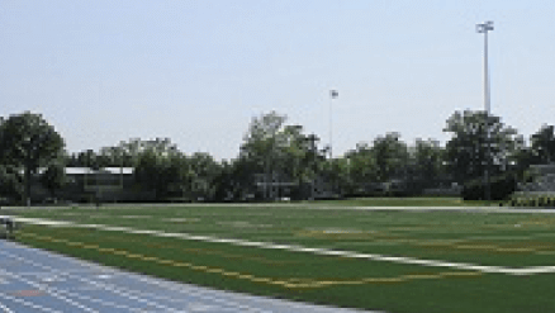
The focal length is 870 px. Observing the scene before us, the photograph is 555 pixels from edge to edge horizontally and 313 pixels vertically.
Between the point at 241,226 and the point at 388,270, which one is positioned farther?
the point at 241,226

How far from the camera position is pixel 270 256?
2723cm

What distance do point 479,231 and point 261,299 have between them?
953 inches

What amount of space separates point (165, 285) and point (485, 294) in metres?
7.26

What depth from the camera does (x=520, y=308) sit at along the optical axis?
15.6m

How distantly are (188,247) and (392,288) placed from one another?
1424 centimetres

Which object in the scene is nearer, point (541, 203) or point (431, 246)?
point (431, 246)

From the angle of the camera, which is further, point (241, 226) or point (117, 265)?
point (241, 226)

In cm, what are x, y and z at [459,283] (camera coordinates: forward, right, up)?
(1943, 405, -283)

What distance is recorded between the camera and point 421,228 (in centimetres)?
4254

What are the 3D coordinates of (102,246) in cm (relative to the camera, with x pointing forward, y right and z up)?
(3296, -674, -346)

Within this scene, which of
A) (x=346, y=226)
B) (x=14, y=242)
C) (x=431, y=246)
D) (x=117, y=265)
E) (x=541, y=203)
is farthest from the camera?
(x=541, y=203)

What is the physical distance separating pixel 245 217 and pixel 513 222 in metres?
20.7

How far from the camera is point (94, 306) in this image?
658 inches

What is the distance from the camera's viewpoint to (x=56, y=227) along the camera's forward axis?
49.6 metres

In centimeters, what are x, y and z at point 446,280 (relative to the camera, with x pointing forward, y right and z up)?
(1993, 386, -284)

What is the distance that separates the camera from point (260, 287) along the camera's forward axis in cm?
1928

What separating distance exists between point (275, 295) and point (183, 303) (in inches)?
80.0

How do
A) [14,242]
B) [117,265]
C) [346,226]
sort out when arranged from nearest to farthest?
[117,265] < [14,242] < [346,226]

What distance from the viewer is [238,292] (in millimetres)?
18683

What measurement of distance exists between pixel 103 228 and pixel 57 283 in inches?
1048

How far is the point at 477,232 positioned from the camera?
38685mm

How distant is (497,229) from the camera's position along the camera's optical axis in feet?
134
